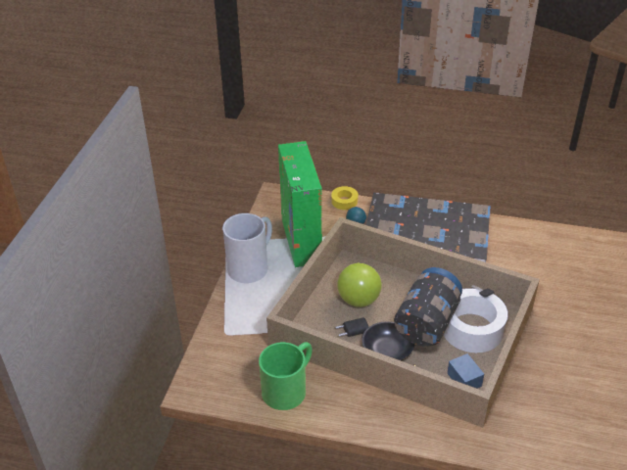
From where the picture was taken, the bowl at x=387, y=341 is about 1.51 metres away.
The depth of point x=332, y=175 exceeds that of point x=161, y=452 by 0.92 metres.
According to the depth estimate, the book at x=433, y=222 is 1.73 metres from the camera.
